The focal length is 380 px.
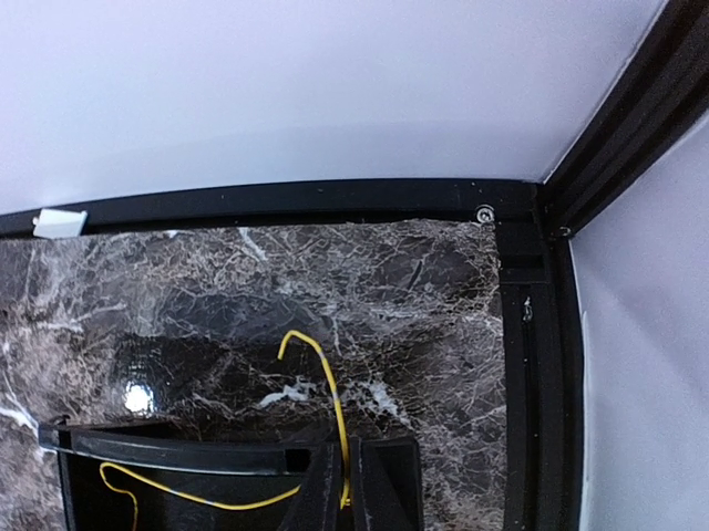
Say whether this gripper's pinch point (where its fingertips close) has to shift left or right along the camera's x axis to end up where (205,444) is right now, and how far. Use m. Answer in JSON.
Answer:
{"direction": "left", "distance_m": 0.043}

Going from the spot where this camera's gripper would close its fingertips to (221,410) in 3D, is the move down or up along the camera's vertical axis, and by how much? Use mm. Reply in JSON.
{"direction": "down", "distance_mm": 23}

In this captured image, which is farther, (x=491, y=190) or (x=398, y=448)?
(x=491, y=190)

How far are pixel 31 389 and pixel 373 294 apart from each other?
0.778ft

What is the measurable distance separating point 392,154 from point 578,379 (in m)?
0.189

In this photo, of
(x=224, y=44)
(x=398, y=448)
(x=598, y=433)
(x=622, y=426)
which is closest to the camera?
(x=398, y=448)

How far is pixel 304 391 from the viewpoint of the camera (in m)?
0.180

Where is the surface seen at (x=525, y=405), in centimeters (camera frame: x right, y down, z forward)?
(10.1, 7.7, 18.5)

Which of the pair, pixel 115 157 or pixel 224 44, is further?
pixel 115 157

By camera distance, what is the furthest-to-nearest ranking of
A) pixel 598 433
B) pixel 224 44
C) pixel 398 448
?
pixel 598 433 > pixel 224 44 > pixel 398 448

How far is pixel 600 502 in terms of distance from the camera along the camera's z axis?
0.171 m

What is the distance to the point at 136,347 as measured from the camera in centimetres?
19.2

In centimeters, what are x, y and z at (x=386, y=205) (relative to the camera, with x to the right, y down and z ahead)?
(2.6, -3.7, 23.0)

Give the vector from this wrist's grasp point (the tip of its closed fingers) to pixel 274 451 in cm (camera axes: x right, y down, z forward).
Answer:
(-2.0, 0.1, 0.5)

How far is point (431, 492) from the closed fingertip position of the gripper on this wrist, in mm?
32

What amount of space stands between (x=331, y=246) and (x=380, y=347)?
2.35 inches

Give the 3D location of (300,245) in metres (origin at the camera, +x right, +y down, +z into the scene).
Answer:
(-0.024, -0.012, 0.205)

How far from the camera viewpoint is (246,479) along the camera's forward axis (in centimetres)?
16.5

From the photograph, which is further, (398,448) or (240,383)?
(240,383)

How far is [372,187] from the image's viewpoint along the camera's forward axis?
0.768 ft

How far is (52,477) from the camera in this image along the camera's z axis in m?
0.168

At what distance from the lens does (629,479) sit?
0.493 ft

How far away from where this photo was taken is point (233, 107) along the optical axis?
0.172 meters

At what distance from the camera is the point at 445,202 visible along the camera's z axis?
0.748 ft

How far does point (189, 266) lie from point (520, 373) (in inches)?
7.71

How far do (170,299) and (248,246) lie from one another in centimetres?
5.5

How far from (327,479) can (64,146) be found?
0.776 ft
